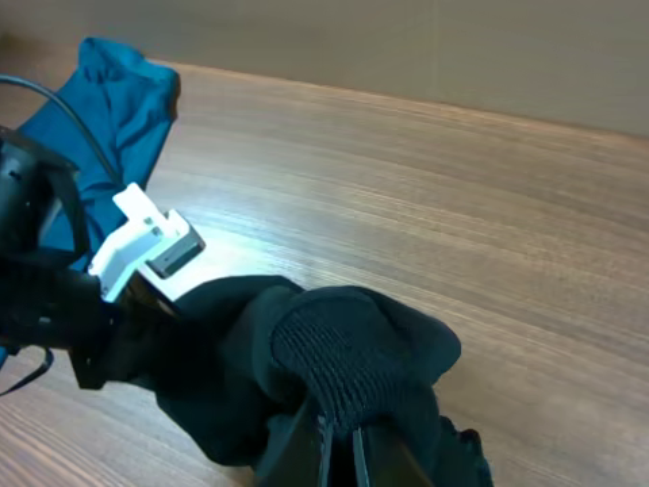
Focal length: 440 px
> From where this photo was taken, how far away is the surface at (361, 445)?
2.5 inches.
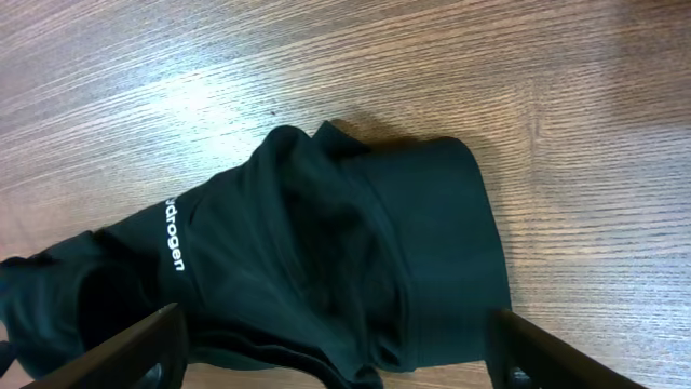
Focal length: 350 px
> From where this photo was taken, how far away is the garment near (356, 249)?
8.0 inches.
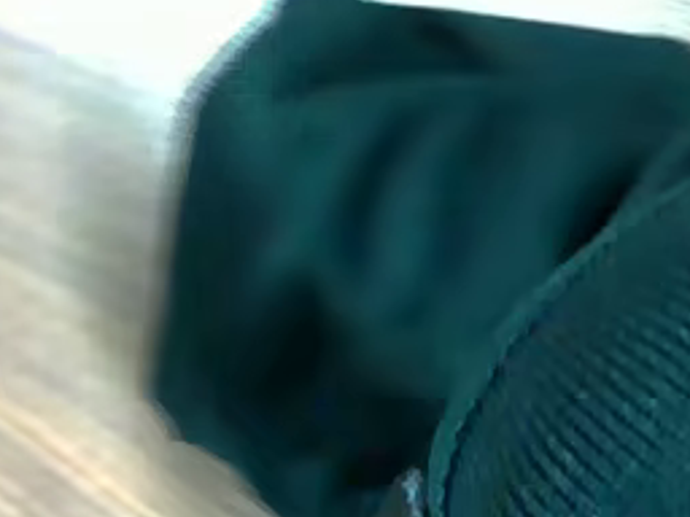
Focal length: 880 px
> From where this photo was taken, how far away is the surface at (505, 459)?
3.1 inches.
